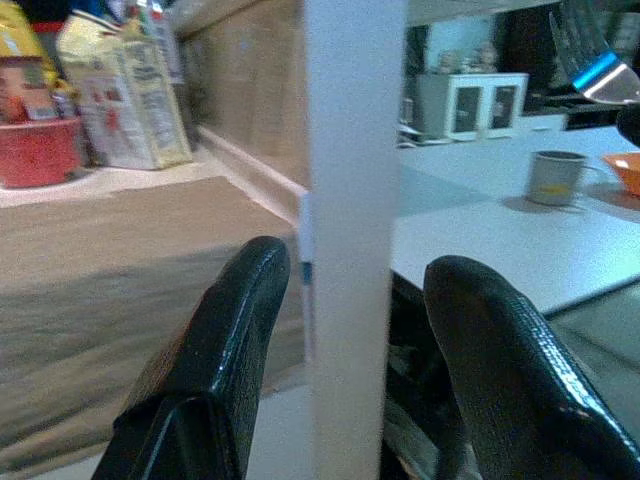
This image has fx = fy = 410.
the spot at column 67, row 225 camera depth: 14.8 inches.
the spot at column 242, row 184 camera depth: 20.1 inches.
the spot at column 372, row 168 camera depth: 15.8 inches.
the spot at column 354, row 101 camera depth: 14.4 inches.
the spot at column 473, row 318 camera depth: 3.1 inches.
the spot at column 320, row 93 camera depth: 13.7 inches.
